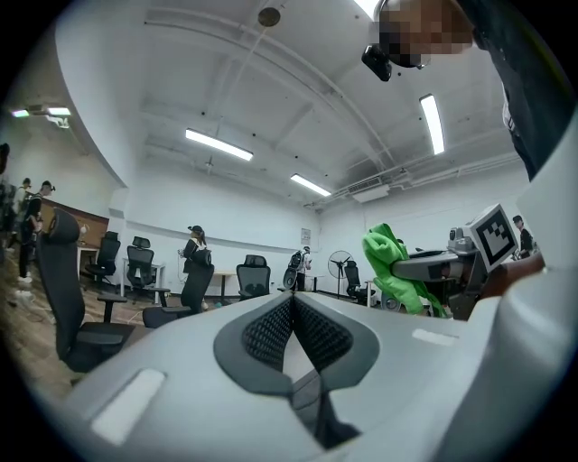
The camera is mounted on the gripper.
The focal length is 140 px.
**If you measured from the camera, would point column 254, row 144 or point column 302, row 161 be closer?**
point column 254, row 144

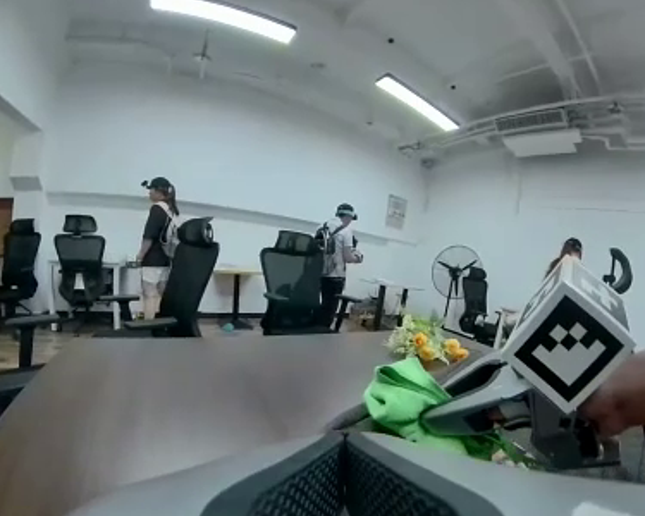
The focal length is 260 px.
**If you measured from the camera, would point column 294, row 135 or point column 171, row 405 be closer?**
point column 171, row 405

